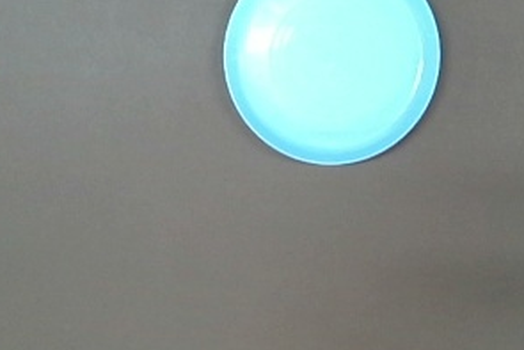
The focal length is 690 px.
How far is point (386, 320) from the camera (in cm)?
63.3
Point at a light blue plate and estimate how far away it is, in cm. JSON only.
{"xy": [333, 50], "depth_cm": 60.0}
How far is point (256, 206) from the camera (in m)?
0.628
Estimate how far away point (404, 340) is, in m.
0.634
